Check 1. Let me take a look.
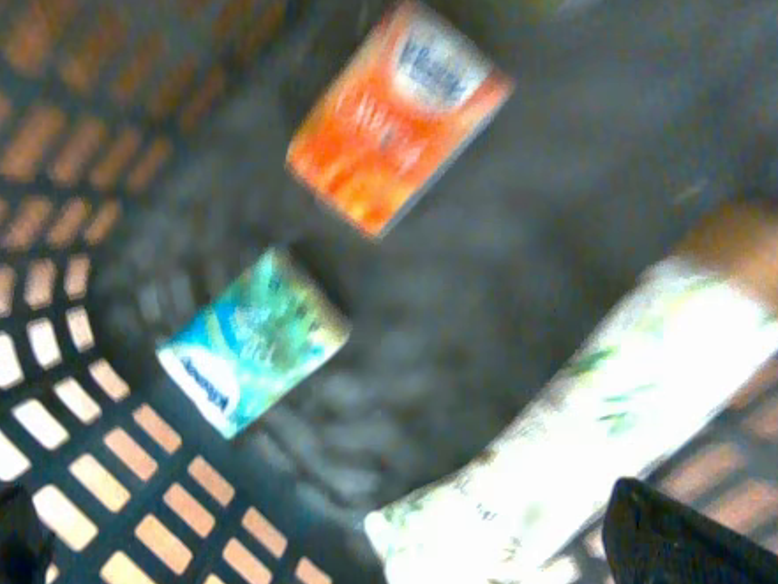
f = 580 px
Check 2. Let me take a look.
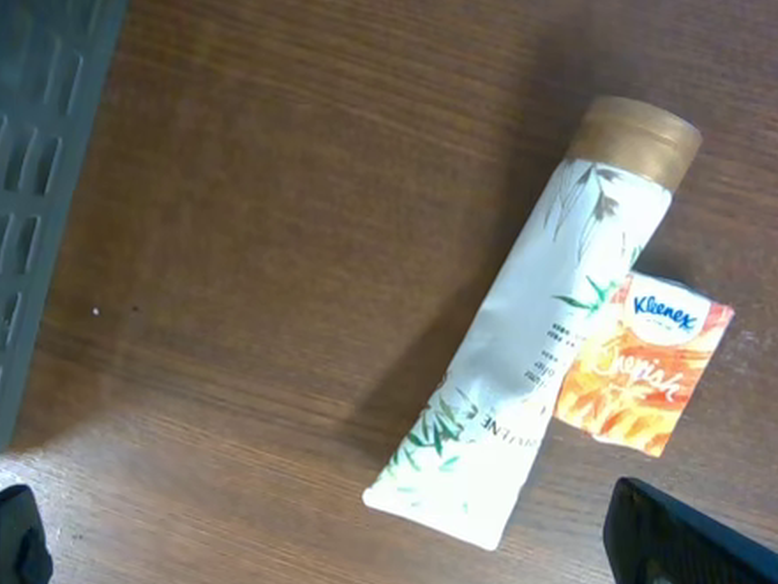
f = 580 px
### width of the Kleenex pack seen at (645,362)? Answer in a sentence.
That'd be about 1.9 inches.

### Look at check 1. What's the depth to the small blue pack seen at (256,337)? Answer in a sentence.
I'd estimate 9.6 inches.

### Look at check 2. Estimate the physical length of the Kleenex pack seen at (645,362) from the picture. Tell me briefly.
About 3.0 inches, I think.

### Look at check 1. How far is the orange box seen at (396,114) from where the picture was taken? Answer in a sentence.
The depth is 8.6 inches.

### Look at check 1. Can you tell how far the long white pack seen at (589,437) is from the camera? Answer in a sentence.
That's 8.2 inches.

